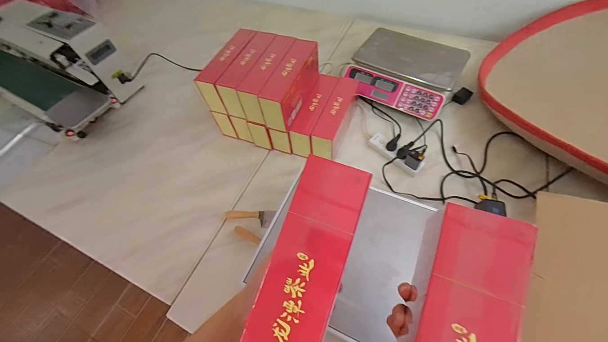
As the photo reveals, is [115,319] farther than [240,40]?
Yes

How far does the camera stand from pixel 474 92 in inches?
35.33

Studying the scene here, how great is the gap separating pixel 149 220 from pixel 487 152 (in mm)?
1050

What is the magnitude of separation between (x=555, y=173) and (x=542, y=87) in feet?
1.776

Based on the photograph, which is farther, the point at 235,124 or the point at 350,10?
the point at 350,10

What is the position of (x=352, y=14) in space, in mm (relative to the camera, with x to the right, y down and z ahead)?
(252, -810, 1333)

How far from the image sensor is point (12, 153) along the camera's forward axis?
91.9 centimetres

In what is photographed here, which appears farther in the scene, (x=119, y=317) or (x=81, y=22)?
(x=119, y=317)

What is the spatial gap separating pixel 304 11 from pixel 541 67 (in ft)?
3.465

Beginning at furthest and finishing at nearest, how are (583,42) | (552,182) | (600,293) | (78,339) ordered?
(78,339) → (583,42) → (552,182) → (600,293)

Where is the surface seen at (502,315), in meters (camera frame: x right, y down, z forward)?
(0.150, 0.109, 0.195)

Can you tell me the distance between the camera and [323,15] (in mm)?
1310

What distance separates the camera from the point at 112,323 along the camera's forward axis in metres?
1.278

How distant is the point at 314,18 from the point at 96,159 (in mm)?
1180

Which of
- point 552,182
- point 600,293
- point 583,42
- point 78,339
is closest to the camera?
point 600,293

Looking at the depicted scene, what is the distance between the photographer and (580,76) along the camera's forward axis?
97.9 centimetres

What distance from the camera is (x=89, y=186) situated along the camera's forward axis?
830 millimetres

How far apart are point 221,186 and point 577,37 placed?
1.378 m

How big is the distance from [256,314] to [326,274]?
0.237ft

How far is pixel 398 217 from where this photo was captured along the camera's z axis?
540 millimetres

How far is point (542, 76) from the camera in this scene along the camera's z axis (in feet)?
3.352

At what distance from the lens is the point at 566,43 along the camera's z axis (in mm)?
947

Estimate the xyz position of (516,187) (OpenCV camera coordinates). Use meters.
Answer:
(0.585, 0.046, 0.709)
